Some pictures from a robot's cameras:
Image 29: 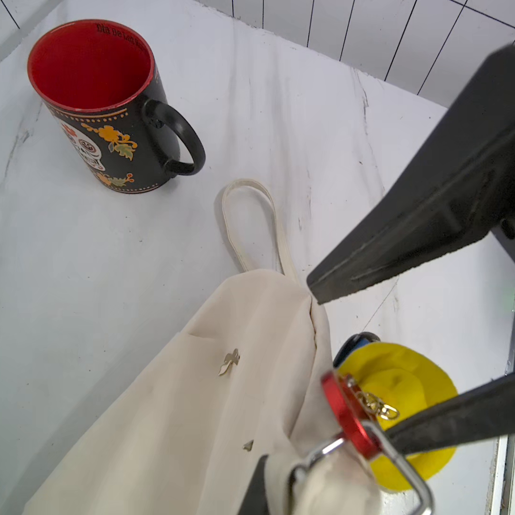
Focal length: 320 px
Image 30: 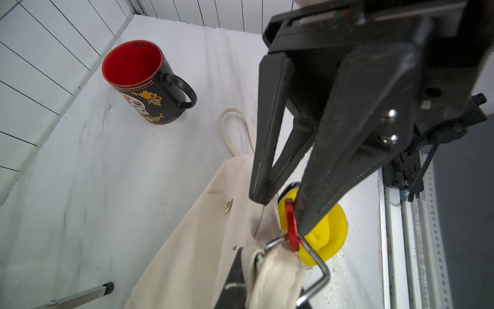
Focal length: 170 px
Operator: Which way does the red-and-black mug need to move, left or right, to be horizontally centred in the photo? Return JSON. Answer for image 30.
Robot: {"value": "right"}
